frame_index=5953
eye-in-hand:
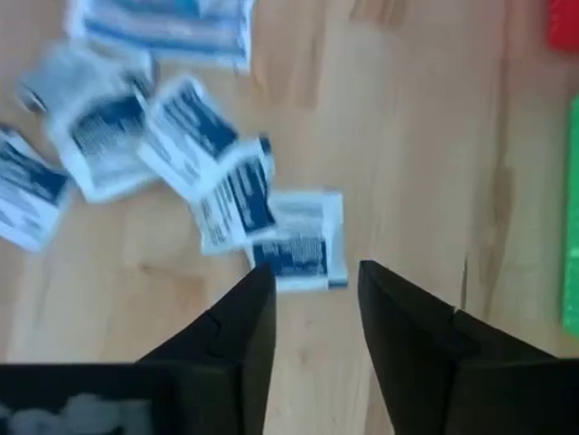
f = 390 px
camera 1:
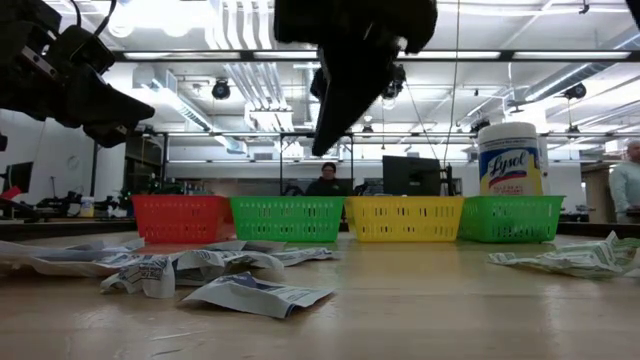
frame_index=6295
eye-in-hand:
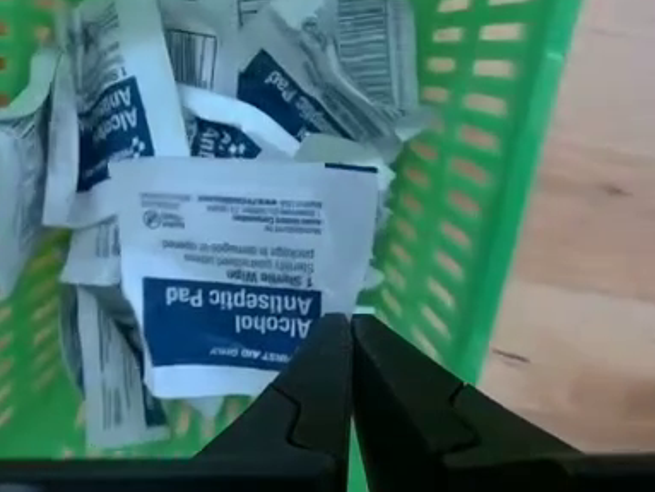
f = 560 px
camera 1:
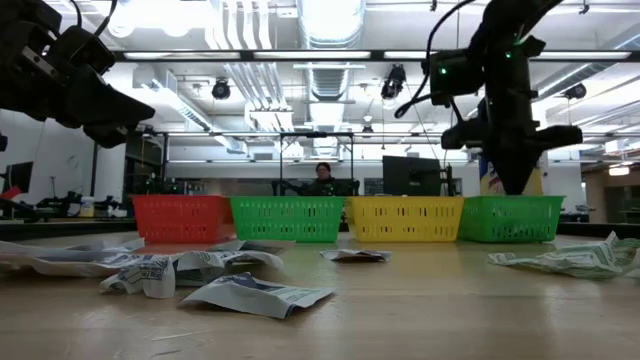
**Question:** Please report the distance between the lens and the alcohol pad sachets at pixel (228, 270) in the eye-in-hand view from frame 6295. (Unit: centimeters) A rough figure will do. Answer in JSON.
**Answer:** {"answer_cm": 11}

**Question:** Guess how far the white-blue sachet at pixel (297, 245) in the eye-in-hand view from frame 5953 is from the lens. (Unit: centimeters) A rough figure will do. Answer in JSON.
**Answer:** {"answer_cm": 20}

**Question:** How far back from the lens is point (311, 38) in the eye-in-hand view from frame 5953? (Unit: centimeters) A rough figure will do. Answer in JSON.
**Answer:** {"answer_cm": 20}

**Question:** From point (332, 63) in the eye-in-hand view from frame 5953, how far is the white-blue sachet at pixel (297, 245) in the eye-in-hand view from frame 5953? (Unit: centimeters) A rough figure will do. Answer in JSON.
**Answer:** {"answer_cm": 10}

